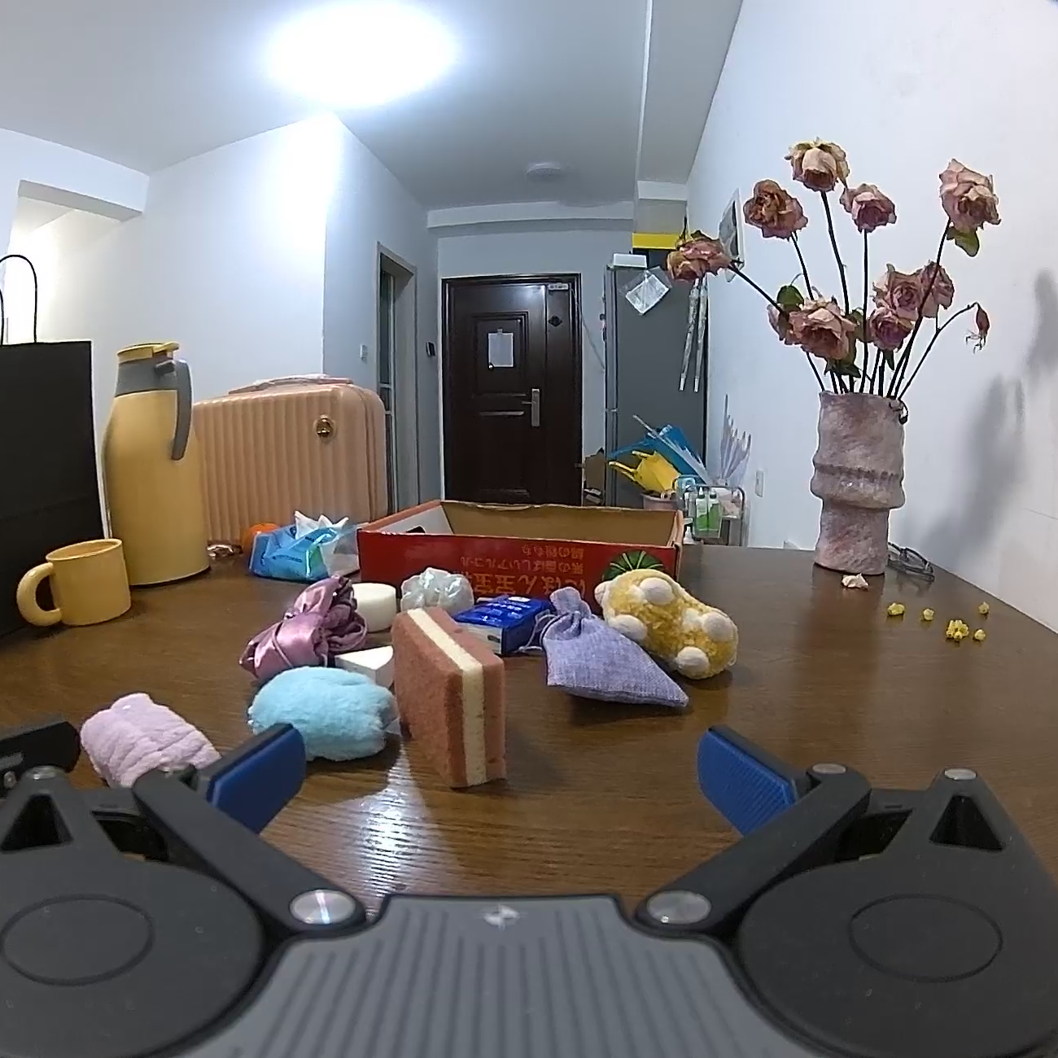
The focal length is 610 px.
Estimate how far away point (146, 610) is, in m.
0.592
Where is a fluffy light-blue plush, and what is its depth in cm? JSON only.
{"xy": [341, 714], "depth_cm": 32.3}
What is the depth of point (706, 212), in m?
2.628
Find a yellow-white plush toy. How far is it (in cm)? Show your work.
Location: (644, 604)
Edges: (607, 581), (732, 663)
Span in the image = sqrt((732 - 607)**2 + (663 - 581)**2) = 149 px
Physical span ~ 11.2 cm
Depth = focal length * physical span / span in the image = 610 * 11.2 / 149 = 45.9 cm
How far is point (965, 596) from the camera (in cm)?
61.4
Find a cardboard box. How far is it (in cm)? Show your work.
Location: (544, 548)
Edges: (358, 544), (678, 560)
Span in the image = sqrt((678 - 358)**2 + (560 - 544)**2) = 320 px
Physical span ~ 32.3 cm
Depth = focal length * physical span / span in the image = 610 * 32.3 / 320 = 61.6 cm
